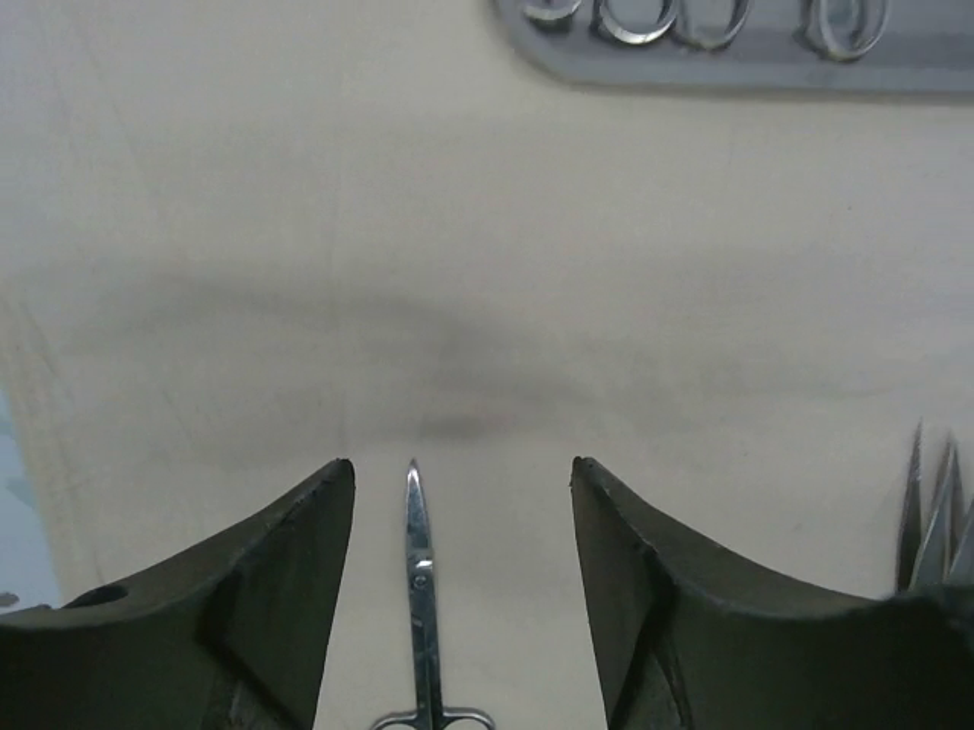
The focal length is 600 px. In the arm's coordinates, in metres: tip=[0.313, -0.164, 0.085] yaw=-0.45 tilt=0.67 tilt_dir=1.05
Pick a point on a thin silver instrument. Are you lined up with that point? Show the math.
Thin silver instrument: at (423, 631)
Spot straight below the gripper: (461, 404)
Error right in the picture ~ -0.015 m
Error up in the picture ~ -0.091 m
Picture right, in the arm's axes = (cos(yaw), sin(yaw)) = (cos(-0.45), sin(-0.45)) = (0.900, -0.435)
Picture up, in the arm's axes = (-sin(yaw), cos(yaw)) = (0.435, 0.900)
Move = error right * picture right + error up * picture up = -0.015 * (0.900, -0.435) + (-0.091) * (0.435, 0.900) = (-0.053, -0.075) m
Goal = tip + move = (0.313, -0.164) + (-0.053, -0.075) = (0.260, -0.239) m
Distance to move = sqrt((-0.053)**2 + (-0.075)**2) = 0.092 m
Lined up (within 0.02 m)? 0.092 >= 0.02, so no
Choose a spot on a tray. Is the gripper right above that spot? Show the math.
Tray: at (924, 49)
Spot straight below the gripper: (461, 404)
Error right in the picture ~ 0.160 m
Error up in the picture ~ 0.125 m
Picture right, in the arm's axes = (cos(yaw), sin(yaw)) = (cos(-0.45), sin(-0.45)) = (0.900, -0.435)
Picture up, in the arm's axes = (-sin(yaw), cos(yaw)) = (0.435, 0.900)
Move = error right * picture right + error up * picture up = 0.160 * (0.900, -0.435) + 0.125 * (0.435, 0.900) = (0.198, 0.043) m
Goal = tip + move = (0.313, -0.164) + (0.198, 0.043) = (0.511, -0.121) m
Distance to move = sqrt(0.198**2 + 0.043**2) = 0.203 m
Lined up (within 0.02 m)? 0.203 >= 0.02, so no
